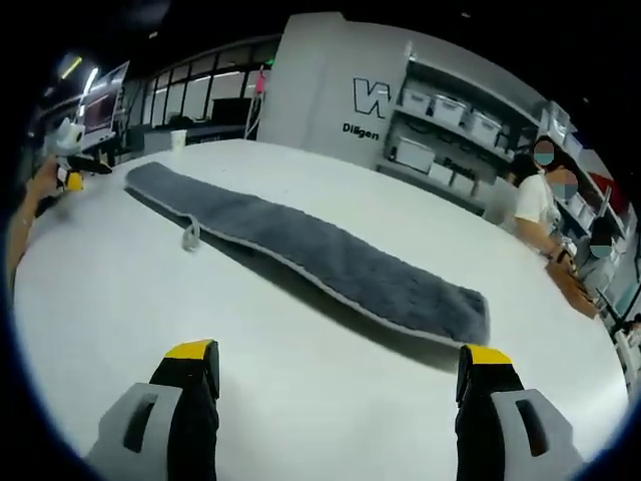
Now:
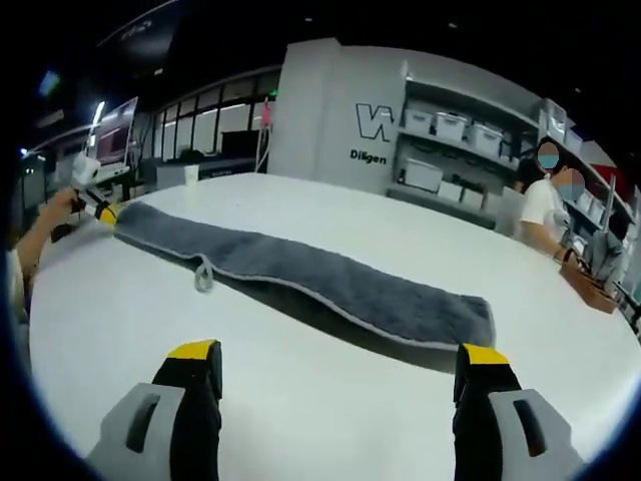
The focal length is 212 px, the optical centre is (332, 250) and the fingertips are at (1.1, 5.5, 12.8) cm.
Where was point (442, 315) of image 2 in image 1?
[437, 304]
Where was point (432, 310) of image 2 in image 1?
[427, 297]
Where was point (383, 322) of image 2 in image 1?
[371, 303]
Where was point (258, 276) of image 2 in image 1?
[245, 240]
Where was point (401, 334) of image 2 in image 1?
[390, 318]
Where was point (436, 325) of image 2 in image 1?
[429, 314]
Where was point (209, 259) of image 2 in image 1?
[198, 218]
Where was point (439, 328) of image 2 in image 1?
[432, 317]
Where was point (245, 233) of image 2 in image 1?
[243, 196]
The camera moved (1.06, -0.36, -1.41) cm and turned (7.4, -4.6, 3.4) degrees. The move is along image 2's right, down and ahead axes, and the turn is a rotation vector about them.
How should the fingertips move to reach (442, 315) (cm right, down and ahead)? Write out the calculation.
Match in image 1: (437, 304)
Lens distortion: too large to triangulate
Depth ~ 20.2 cm
Right of the camera ~ 11.9 cm
Down from the camera ~ 7.1 cm
From the fingertips = (right, down, depth) - fingertips = (11.9, 7.1, 20.2) - (1.1, 5.5, 12.8) = (10.8, 1.6, 7.4) cm
Between the fingers? no
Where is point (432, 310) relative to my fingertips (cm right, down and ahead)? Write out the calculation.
Match in image 1: (427, 297)
Lens distortion: too large to triangulate
Depth ~ 21.1 cm
Right of the camera ~ 11.0 cm
Down from the camera ~ 6.6 cm
From the fingertips = (right, down, depth) - fingertips = (11.0, 6.6, 21.1) - (1.1, 5.5, 12.8) = (9.9, 1.1, 8.3) cm
Between the fingers? no
